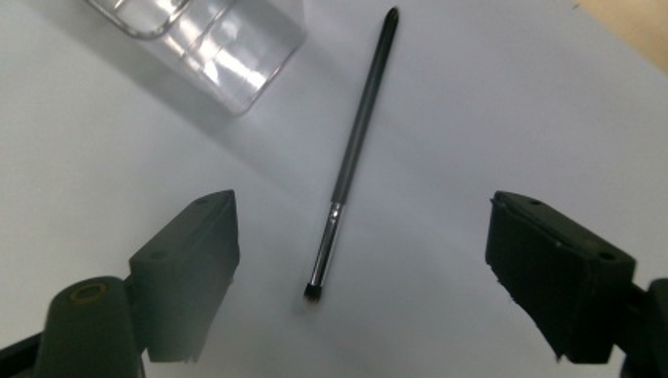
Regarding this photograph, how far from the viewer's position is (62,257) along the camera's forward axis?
0.552 ft

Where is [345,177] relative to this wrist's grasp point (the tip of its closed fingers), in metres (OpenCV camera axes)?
(-0.003, -0.012, 0.054)

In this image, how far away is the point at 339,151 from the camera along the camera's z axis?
0.564ft

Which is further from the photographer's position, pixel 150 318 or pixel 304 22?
pixel 304 22

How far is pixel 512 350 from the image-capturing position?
171 millimetres

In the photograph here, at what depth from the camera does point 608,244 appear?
0.067 meters

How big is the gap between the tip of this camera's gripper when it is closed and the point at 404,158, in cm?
6.9

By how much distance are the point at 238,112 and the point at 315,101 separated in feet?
0.128

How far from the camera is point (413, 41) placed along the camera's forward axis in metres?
0.174

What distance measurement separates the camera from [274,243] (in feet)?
0.559

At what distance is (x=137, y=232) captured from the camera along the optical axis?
6.66 inches

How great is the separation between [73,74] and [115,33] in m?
0.030

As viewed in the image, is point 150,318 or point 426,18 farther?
point 426,18

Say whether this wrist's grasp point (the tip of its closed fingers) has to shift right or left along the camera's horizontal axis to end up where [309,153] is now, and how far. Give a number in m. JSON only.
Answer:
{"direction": "left", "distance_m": 0.021}

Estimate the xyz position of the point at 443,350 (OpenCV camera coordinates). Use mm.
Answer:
(55, 81, 170)

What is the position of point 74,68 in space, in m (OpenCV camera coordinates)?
(-0.130, -0.060, 0.171)

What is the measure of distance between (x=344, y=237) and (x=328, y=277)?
2.2 cm

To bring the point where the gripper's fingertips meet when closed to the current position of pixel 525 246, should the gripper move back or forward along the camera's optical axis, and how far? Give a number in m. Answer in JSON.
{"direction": "back", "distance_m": 0.030}

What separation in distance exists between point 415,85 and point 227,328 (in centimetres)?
15.3

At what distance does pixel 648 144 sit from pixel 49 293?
1.019ft

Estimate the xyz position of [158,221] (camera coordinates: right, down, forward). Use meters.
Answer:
(-0.087, 0.017, 0.170)

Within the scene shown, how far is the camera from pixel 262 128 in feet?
0.563

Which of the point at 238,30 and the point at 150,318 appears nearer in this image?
the point at 150,318

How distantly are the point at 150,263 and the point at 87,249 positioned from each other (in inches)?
5.46

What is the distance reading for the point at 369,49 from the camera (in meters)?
0.173
